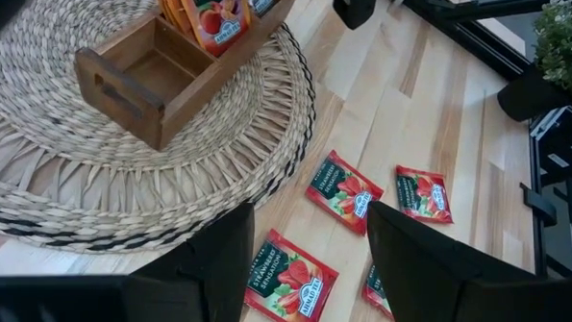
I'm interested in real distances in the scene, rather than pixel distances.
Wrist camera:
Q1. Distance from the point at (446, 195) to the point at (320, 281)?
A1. 20.8 cm

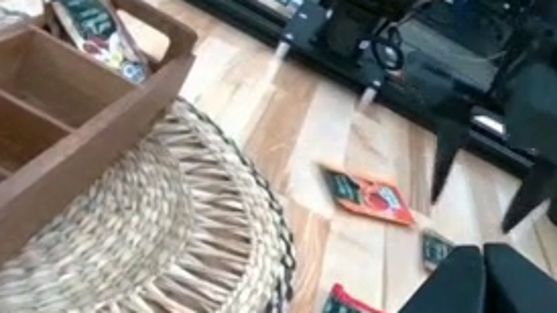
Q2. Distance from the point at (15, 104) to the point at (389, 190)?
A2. 31.4 cm

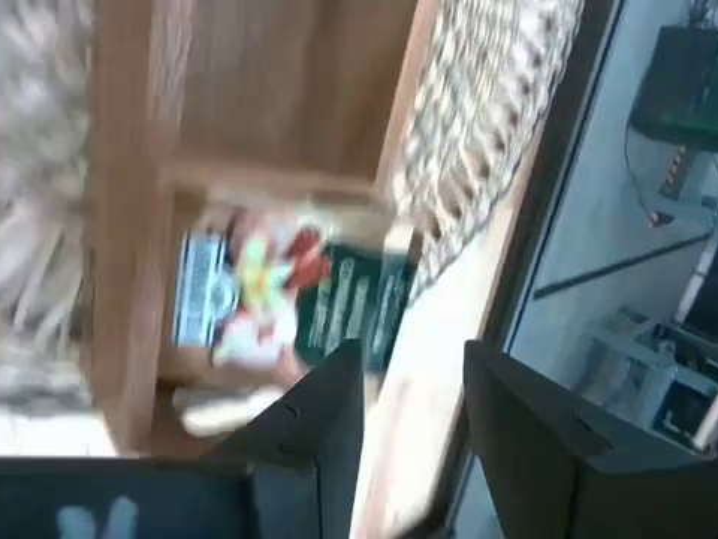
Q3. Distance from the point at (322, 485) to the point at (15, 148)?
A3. 13.0 cm

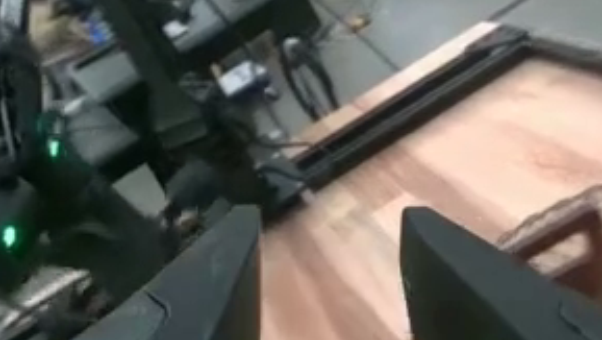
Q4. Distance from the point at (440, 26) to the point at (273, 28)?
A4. 234.7 cm

